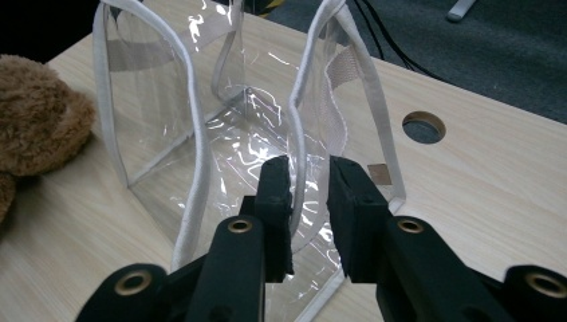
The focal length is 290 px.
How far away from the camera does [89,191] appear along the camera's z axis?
33.8cm

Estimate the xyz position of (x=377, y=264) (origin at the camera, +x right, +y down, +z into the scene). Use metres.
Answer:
(0.025, 0.028, 0.079)

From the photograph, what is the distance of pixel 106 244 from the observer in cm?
30.2

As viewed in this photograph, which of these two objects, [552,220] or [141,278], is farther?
[552,220]

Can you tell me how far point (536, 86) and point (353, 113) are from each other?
1278 millimetres

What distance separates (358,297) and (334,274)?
0.092 feet

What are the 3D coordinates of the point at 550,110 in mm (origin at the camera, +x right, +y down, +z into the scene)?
(1035, -195, 1121)

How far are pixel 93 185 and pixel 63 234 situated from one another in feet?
0.194

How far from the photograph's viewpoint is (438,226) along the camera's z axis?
0.288 m

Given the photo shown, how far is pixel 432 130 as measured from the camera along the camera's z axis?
357 millimetres

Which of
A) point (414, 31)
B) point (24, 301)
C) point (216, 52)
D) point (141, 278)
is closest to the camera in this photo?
point (141, 278)

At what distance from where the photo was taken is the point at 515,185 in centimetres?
30.4

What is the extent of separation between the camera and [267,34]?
1.532 feet

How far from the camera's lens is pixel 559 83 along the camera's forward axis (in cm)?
118.2

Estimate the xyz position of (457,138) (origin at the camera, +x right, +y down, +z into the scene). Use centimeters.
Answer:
(20.4, -2.6, 33.9)

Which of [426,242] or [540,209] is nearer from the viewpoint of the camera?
[426,242]

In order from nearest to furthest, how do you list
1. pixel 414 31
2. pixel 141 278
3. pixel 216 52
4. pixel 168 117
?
1. pixel 141 278
2. pixel 168 117
3. pixel 216 52
4. pixel 414 31

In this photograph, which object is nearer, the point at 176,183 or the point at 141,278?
the point at 141,278

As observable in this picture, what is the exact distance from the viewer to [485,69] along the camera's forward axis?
4.120 ft

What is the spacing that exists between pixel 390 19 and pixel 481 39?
0.430 metres

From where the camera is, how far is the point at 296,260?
0.280 metres

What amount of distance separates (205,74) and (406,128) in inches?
11.28

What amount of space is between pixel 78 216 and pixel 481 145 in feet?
1.518
